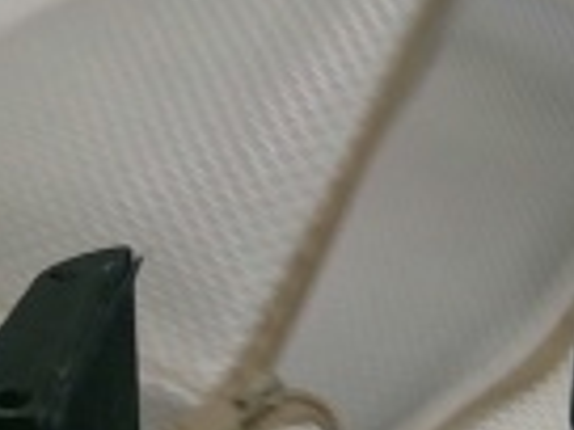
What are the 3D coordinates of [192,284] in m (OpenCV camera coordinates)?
(-0.019, 0.014, 0.182)

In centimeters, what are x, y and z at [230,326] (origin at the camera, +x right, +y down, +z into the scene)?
(-1.1, 2.2, 17.5)

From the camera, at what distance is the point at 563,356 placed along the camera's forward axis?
0.834 feet

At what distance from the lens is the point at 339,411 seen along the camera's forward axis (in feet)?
0.765

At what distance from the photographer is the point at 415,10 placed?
0.631ft

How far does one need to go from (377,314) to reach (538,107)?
12.5 centimetres

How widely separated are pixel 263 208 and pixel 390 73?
0.038 m

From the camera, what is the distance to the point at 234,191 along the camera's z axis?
0.614 feet

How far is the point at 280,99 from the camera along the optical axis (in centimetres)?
19.4

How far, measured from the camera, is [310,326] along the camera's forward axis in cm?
25.4

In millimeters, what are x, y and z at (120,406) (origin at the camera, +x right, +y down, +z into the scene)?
(-16, 18, 86)

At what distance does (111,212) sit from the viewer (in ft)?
0.646

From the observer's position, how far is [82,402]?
7.4 centimetres

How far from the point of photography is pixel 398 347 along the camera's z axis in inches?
9.87
